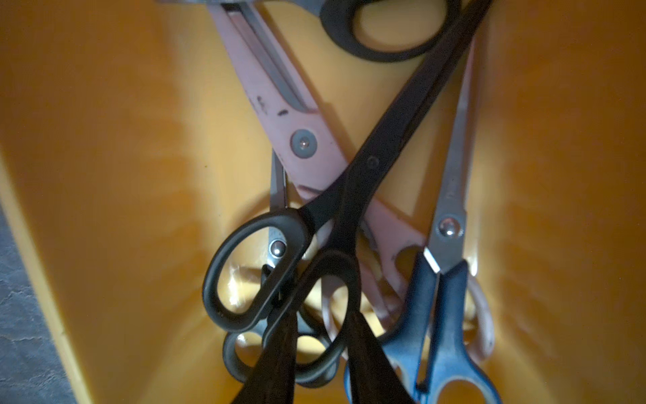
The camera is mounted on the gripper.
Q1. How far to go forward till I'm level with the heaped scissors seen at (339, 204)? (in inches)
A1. approx. 1.0 inches

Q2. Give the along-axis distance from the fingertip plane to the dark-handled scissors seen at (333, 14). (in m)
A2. approx. 0.049 metres

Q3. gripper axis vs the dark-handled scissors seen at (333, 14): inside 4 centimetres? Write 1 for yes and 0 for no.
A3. 0

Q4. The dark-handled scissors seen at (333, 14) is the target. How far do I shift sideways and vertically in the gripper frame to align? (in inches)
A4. right: 0.2 inches, up: 4.3 inches

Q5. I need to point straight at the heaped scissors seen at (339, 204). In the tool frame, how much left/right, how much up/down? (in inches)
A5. right: 0.3 inches, up: 1.7 inches

